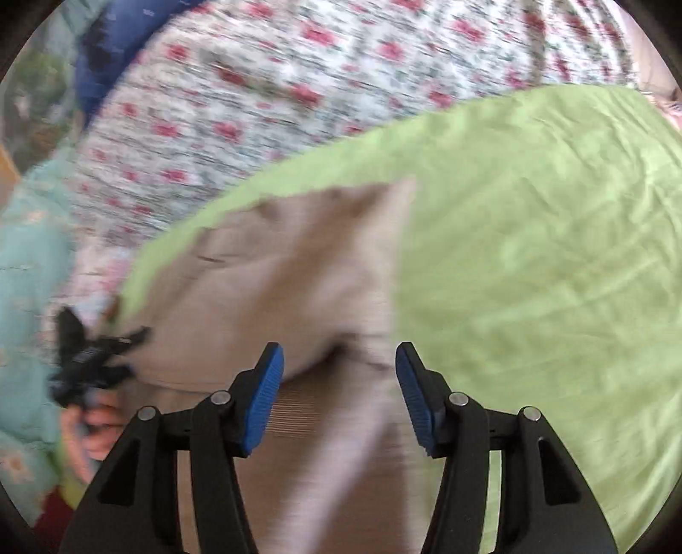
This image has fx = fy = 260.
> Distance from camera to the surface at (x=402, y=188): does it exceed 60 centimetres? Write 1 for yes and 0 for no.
0
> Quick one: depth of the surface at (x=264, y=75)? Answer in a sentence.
It's 27.1 centimetres away.
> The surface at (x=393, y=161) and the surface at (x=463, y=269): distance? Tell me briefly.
Roughly 17.3 centimetres in a straight line.
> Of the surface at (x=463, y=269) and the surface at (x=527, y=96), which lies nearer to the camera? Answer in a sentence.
That would be the surface at (x=463, y=269).
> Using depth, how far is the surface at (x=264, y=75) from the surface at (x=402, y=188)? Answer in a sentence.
It comes to 25.5 centimetres.
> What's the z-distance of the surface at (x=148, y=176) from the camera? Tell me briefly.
Close to 37.8 centimetres.
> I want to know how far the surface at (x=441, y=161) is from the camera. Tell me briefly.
Maybe 25.4 centimetres.
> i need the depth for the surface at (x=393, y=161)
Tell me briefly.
Close to 29.3 centimetres.
